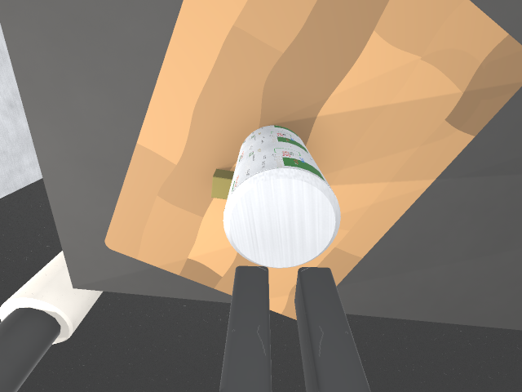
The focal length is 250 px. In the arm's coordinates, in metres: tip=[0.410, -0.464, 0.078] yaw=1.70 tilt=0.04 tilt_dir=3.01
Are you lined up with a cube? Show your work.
Cube: at (221, 184)
Going straight down, the gripper lands at: (277, 237)
Error right in the picture ≈ -0.046 m
Error up in the picture ≈ -0.011 m (measured parallel to the ground, though from here the point appears above the landing spot)
Picture right, in the arm's axes = (cos(yaw), sin(yaw)) = (cos(1.70), sin(1.70)) = (-0.129, 0.992)
Picture up, in the arm's axes = (-sin(yaw), cos(yaw)) = (-0.992, -0.129)
Move = error right × picture right + error up × picture up = -0.046 × (-0.129, 0.992) + (-0.011) × (-0.992, -0.129) = (0.017, -0.044) m
New position = tip + move = (0.410, -0.464) + (0.017, -0.044) = (0.427, -0.508) m
Distance to move = √(0.017² + (-0.044)²) = 0.047 m
Lined up (within 0.02 m)? 0.047 ≥ 0.02, so no
